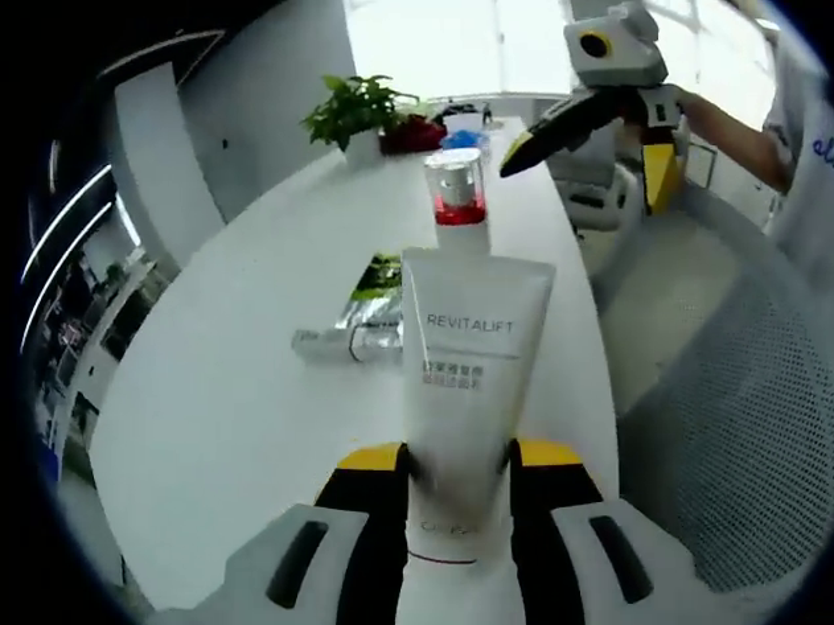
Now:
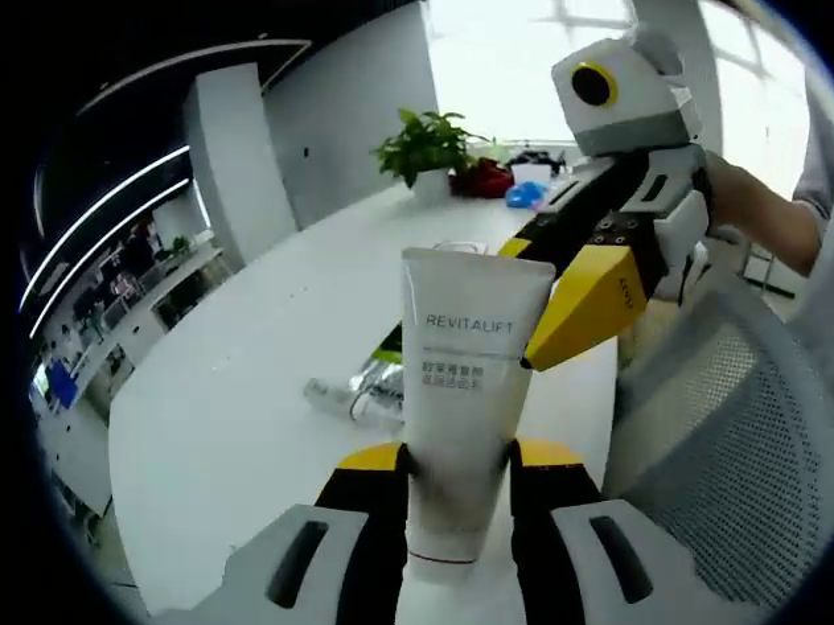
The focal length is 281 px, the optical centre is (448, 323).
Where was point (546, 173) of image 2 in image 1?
[479, 121]
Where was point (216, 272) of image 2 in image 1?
[152, 288]
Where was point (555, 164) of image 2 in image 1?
[483, 114]
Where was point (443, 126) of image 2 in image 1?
[372, 87]
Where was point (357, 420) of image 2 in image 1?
[357, 355]
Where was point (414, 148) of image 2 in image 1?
[344, 113]
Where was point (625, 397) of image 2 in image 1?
[598, 289]
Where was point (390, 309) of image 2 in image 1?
[355, 256]
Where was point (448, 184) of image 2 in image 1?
[379, 144]
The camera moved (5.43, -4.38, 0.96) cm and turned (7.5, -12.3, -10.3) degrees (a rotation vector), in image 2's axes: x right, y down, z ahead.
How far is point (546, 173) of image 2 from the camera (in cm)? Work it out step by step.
Match in image 1: (479, 121)
Lens distortion: too large to triangulate
Depth ≈ 68.0 cm
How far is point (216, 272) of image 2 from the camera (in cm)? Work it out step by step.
Match in image 1: (152, 288)
Lens distortion: too large to triangulate
Depth ≈ 201.6 cm
